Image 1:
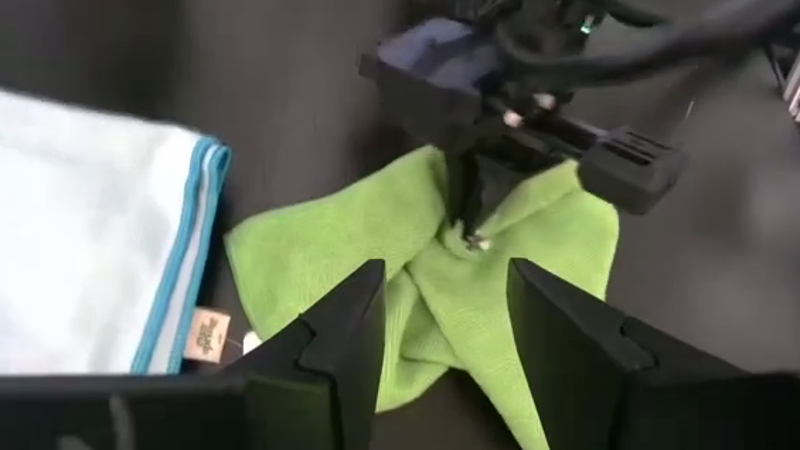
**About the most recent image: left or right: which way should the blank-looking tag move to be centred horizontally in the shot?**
right

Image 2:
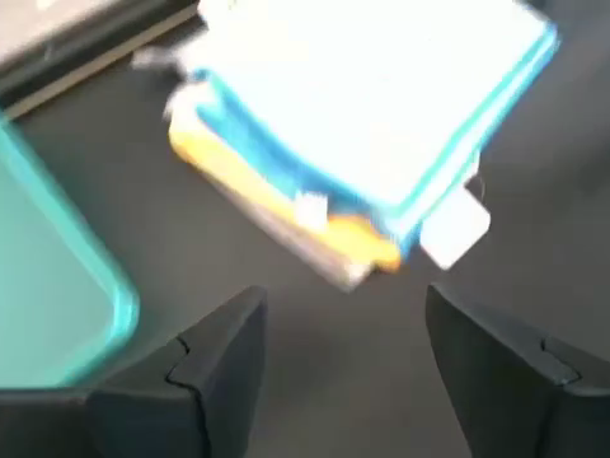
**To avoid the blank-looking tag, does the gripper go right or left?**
left

